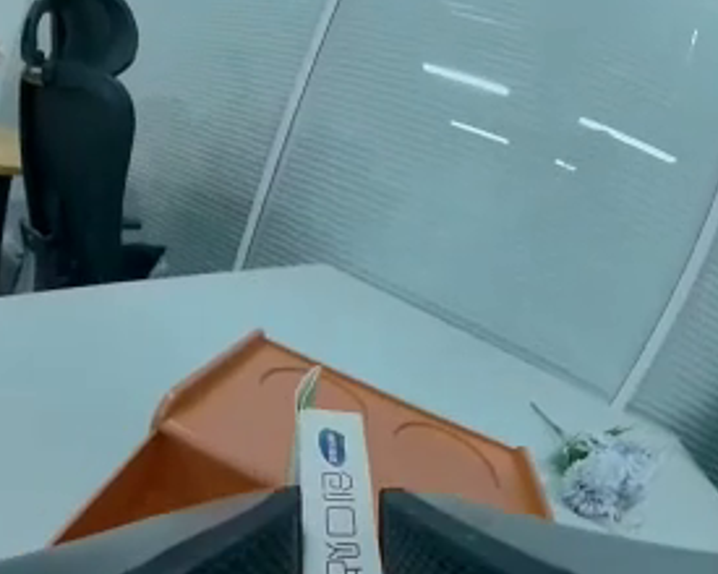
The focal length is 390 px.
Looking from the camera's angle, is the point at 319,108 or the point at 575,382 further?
the point at 319,108

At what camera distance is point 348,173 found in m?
1.095

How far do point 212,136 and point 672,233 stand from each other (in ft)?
4.521

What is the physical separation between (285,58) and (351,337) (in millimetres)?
945

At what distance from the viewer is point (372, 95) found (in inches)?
41.23

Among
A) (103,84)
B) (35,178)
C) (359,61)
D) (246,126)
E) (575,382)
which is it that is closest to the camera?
(103,84)

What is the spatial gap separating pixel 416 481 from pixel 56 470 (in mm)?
247

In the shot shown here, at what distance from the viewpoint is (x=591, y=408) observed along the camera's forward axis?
80.8 centimetres

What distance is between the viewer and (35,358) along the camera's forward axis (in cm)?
29.3

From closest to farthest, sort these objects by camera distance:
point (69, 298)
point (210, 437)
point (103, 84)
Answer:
point (210, 437) → point (69, 298) → point (103, 84)

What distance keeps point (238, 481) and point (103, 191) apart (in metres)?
0.619

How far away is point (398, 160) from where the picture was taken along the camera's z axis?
41.06 inches

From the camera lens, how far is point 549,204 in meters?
0.924

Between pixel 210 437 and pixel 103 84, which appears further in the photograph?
pixel 103 84

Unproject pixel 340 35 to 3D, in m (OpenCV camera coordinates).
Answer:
(-0.048, -0.746, 1.057)

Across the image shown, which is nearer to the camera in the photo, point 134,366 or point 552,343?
point 134,366

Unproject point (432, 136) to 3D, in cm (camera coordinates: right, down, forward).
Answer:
(19.5, -39.8, 100.5)

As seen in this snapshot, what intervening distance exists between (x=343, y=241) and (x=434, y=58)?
56.5 centimetres

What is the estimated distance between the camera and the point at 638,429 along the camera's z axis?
0.812 meters

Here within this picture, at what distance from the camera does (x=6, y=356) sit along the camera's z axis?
277mm

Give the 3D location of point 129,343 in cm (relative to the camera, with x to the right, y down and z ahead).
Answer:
(-25.0, 6.0, 38.8)

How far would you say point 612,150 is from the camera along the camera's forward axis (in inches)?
33.74

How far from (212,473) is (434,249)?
0.910 meters
